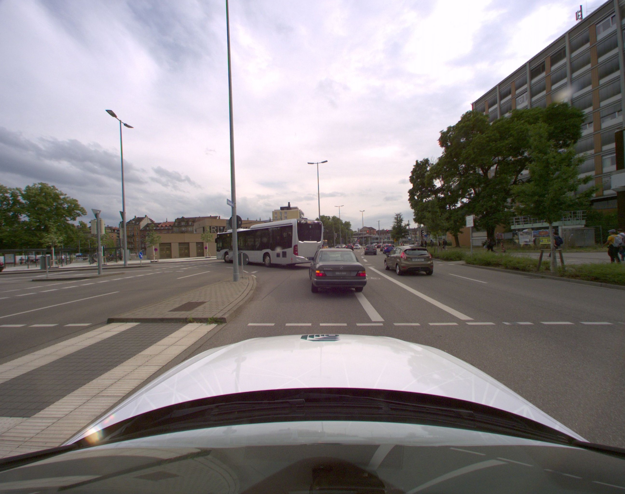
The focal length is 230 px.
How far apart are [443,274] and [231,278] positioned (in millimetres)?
9914

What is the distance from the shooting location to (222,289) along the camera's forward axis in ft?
25.2

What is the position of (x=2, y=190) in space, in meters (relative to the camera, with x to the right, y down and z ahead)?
(-78.79, -13.62, 58.51)

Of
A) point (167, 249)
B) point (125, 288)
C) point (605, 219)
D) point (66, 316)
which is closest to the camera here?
point (66, 316)

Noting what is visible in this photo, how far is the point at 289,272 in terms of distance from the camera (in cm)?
1338

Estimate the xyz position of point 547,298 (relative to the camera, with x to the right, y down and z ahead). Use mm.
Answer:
(6102, 1384, 6173)

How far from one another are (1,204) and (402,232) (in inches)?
3823

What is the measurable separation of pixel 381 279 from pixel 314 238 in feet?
20.4

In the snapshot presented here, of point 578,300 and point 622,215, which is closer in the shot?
point 578,300

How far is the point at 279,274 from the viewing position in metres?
12.3

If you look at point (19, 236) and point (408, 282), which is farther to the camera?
point (19, 236)

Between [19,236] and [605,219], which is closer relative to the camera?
[605,219]

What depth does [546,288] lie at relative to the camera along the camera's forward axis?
24.7 feet

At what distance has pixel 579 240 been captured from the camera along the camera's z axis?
20.5 meters

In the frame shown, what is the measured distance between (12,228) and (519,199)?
98.3 metres

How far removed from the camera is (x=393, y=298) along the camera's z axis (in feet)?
21.8

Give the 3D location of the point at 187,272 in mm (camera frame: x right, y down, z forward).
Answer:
(-7637, 1599, 13851)

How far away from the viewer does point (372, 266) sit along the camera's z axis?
53.2 ft

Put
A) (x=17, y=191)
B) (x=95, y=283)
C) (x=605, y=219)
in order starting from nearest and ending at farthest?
(x=95, y=283) < (x=605, y=219) < (x=17, y=191)

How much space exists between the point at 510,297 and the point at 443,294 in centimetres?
163

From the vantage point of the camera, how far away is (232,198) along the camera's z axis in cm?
973

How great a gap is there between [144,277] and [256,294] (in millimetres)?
9055

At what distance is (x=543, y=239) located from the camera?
2187cm
